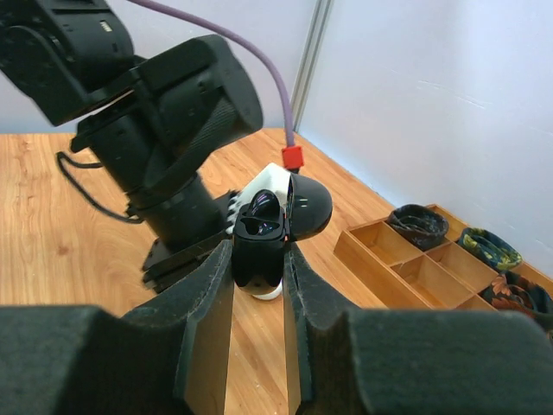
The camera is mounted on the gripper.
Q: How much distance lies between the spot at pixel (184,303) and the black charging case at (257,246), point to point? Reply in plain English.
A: Straight line: 4.5 cm.
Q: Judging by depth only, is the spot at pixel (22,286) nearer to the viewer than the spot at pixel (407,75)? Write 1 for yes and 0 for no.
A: 1
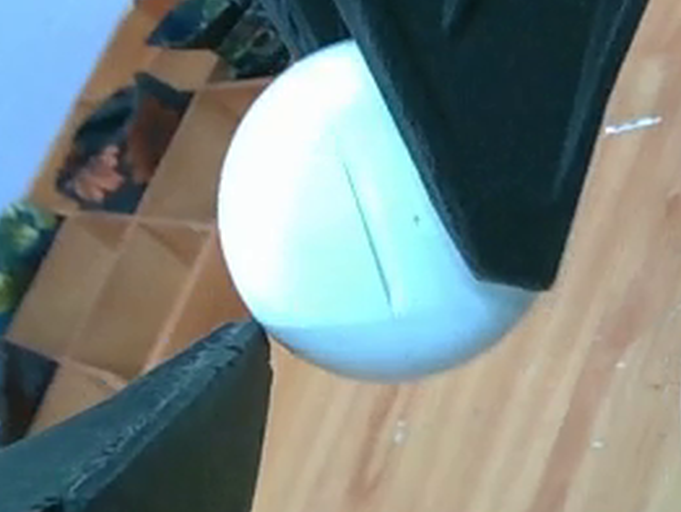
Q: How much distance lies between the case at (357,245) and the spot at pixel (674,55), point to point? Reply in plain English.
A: Straight line: 30.4 cm.
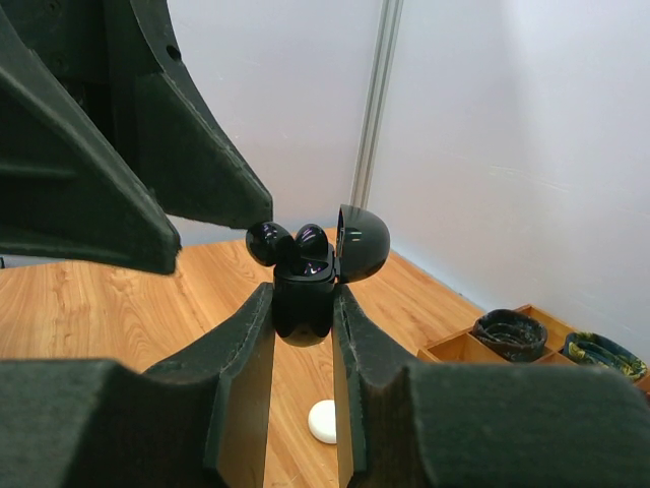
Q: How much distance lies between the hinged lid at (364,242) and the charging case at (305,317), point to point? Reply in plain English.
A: Straight line: 3.0 cm.
